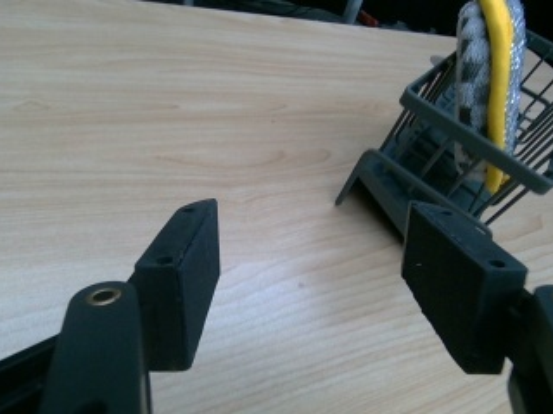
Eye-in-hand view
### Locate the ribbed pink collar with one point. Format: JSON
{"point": null}

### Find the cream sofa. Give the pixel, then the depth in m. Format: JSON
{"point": null, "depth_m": null}

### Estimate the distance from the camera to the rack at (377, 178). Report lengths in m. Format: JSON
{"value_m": 0.248}

